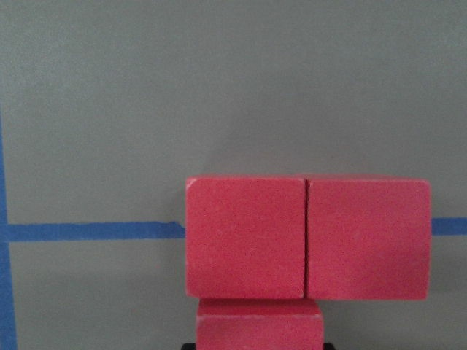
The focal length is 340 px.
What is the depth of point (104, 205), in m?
0.190
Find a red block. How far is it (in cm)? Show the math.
Position in the image: (245, 220)
Opposite edges: (245, 176), (245, 297)
Size in the image = 297 - 176 = 121 px
Actual size ≈ 5.1 cm
Depth = focal length * actual size / size in the image = 340 * 5.1 / 121 = 14.3 cm
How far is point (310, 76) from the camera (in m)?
0.185
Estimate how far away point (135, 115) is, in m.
0.187
